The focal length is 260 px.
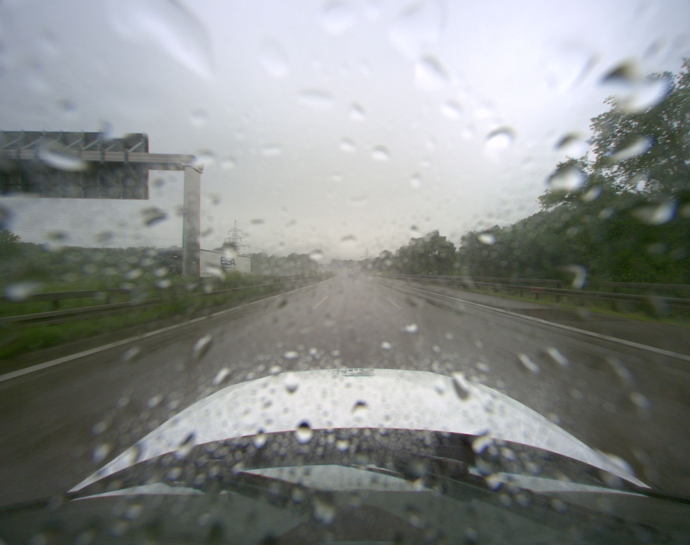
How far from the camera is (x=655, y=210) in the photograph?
63.1 ft

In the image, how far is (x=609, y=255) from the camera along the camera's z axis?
21609 mm

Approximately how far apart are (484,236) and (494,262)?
6439 mm

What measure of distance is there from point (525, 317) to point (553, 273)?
251ft

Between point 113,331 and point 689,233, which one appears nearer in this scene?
point 113,331

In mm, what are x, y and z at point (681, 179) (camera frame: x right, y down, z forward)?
(20384, -5572, 15891)

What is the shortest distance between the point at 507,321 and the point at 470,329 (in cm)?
206

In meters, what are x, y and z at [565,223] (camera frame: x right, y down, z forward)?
(19.68, -4.26, 23.52)

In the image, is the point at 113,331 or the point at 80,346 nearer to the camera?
the point at 80,346

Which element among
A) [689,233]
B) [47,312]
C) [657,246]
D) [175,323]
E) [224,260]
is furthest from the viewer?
[224,260]

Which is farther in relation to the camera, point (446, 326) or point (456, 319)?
point (456, 319)

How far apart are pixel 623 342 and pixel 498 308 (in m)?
5.21

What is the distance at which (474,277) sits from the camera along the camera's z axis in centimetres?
2089

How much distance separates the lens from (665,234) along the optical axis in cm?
2029

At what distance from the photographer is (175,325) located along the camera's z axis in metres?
9.24

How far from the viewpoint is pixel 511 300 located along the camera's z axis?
13.8 m

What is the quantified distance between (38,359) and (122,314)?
2302 mm

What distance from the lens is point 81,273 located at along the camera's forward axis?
8.56m

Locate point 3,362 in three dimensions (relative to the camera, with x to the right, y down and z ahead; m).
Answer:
(-6.20, 1.62, 4.62)

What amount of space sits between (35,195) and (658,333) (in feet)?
91.3

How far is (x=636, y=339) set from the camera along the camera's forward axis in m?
5.62

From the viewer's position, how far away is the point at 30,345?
5162 mm

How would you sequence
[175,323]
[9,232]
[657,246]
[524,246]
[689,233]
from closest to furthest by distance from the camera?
[175,323] → [689,233] → [657,246] → [9,232] → [524,246]
